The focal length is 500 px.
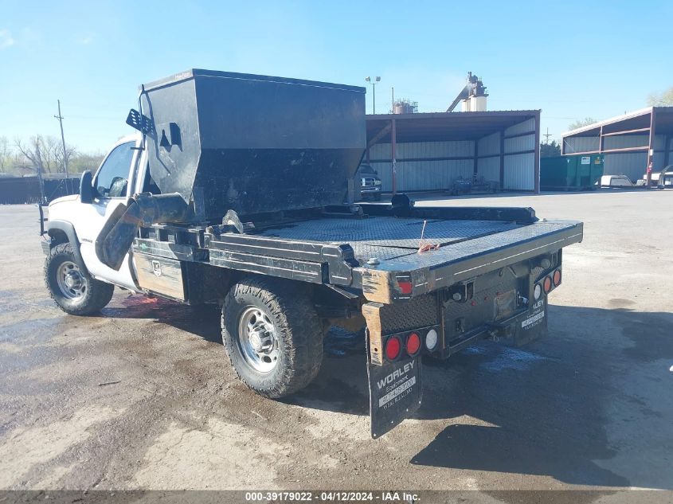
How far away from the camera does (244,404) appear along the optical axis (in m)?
4.07

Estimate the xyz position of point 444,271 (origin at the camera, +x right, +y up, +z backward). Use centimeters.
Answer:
(64, -12, -299)

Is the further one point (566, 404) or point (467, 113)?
point (467, 113)

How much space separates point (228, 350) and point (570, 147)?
4228cm

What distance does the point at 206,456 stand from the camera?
3340 millimetres

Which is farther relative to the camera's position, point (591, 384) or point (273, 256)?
point (591, 384)

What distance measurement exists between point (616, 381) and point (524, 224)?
1.62m

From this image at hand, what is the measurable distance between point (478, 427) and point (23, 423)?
3.45 m

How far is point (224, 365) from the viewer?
491cm

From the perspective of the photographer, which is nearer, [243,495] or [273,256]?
[243,495]

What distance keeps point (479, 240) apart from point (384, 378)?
56.3 inches

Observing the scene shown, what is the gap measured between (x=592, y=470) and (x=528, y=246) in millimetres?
1561

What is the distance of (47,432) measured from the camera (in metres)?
3.74

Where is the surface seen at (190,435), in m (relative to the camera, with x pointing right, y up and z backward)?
(-1.04, -1.32, -3.61)

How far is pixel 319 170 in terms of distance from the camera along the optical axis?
5.90m

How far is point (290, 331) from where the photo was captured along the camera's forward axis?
3684mm

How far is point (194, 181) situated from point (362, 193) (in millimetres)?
22450

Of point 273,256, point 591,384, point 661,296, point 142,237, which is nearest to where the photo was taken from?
point 273,256

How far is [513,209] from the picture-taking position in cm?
517

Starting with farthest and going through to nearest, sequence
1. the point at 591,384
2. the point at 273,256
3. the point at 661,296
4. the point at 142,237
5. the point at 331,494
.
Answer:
the point at 661,296 → the point at 142,237 → the point at 591,384 → the point at 273,256 → the point at 331,494

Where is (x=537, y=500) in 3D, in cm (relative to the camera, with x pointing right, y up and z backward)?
(112, -139, -281)

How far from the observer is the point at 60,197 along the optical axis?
22.8ft

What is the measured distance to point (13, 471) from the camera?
10.7ft
